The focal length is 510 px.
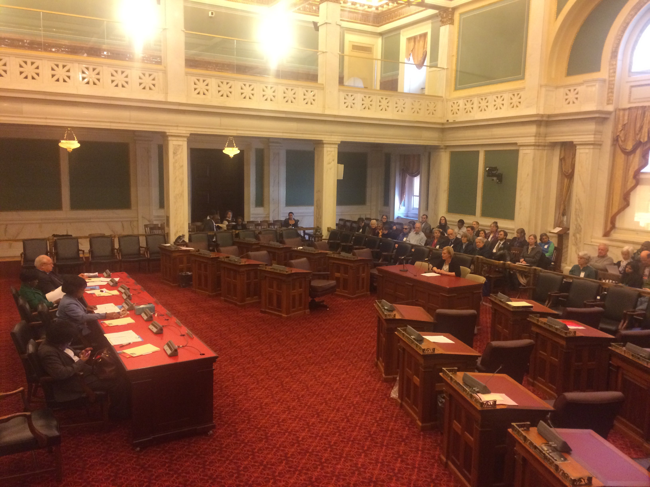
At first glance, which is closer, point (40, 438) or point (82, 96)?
point (40, 438)

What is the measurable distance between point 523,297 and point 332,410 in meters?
6.79

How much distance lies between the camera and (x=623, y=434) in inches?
199

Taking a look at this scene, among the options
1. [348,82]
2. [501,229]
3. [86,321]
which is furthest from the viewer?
[348,82]

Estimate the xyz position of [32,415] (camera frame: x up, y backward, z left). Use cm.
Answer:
(-143, -423, 243)

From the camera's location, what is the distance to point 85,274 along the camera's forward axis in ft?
27.9

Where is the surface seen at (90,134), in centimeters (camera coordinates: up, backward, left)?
(309, -1445, 664)

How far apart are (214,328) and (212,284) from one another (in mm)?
2288

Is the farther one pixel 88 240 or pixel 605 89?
pixel 88 240

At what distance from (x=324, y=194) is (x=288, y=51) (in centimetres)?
547

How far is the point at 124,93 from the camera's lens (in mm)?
11156

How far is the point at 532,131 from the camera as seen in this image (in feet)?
41.5

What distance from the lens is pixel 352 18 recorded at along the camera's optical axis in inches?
715

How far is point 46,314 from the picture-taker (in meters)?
5.98

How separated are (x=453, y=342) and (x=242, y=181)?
13.4 meters

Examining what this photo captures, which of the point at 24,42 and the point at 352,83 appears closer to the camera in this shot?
the point at 24,42

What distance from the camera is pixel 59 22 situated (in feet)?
40.0

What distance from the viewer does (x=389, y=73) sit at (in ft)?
57.7

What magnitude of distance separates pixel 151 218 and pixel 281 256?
5740 millimetres

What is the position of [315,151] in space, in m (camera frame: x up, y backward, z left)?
(2.56, -14.24, 0.27)

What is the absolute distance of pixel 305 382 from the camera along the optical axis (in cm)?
620

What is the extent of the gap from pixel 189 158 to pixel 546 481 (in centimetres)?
1532

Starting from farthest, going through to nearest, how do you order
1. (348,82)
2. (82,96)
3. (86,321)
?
(348,82)
(82,96)
(86,321)
